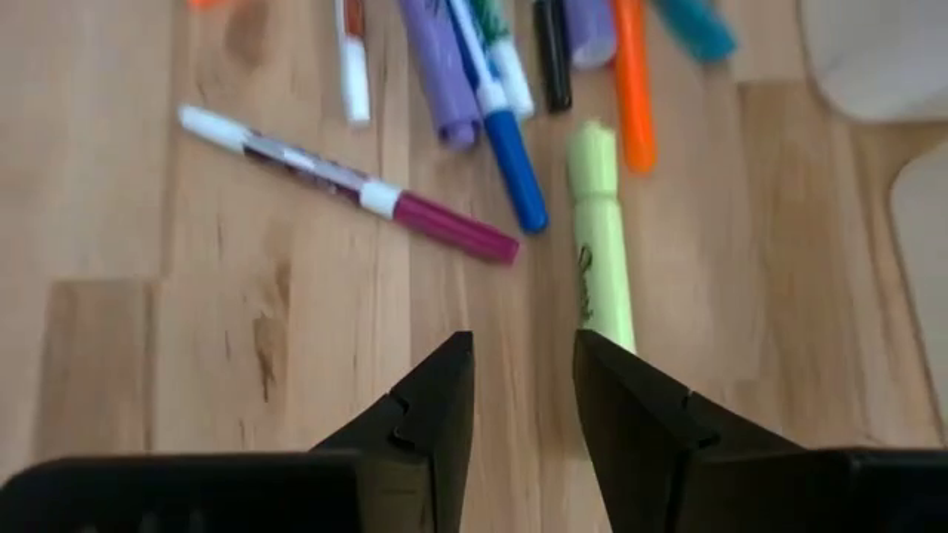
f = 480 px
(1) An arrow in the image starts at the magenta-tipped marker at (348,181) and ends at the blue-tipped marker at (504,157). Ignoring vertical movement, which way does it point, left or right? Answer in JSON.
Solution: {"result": "right"}
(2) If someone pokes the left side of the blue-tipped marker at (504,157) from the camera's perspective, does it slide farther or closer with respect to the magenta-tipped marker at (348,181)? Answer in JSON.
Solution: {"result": "farther"}
